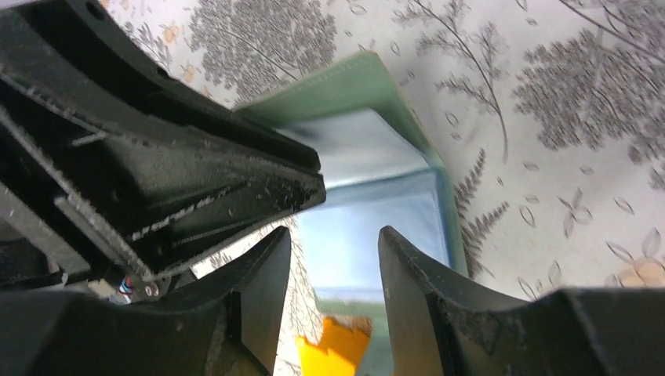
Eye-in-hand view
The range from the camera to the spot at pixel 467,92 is 16.9 cm.
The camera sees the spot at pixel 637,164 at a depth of 13.6 cm.
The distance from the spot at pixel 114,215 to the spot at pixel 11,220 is 3.0 cm.
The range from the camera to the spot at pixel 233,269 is 9.5 cm.
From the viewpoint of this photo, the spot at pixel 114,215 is 12.5 cm away.
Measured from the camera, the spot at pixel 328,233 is 20.9 cm away.
